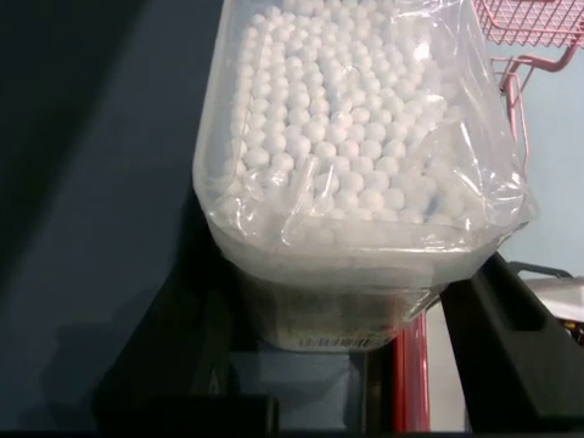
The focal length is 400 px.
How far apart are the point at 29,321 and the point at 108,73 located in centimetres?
12.1

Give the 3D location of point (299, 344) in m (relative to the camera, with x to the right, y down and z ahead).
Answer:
(0.003, 0.041, 0.128)

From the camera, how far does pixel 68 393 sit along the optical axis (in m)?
0.131

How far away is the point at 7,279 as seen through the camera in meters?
0.151

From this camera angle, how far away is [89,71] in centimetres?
20.1

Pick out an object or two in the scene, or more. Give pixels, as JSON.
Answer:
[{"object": "pink wire cart", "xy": [573, 27]}]

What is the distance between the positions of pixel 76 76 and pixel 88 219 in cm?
8.2

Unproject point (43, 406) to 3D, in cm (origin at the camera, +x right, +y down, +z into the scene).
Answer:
(-7.9, 6.0, 12.8)

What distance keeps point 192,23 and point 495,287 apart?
0.653 ft

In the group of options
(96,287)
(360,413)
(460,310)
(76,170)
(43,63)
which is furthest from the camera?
(43,63)

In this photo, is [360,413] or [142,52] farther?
[142,52]

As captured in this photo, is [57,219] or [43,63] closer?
[57,219]

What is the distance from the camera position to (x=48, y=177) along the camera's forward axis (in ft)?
0.563

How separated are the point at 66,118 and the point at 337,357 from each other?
15.9cm

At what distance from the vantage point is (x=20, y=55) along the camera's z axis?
20.4cm

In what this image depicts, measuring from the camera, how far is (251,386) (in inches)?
5.09

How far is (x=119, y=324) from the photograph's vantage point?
0.141m

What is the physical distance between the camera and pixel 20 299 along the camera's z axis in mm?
147
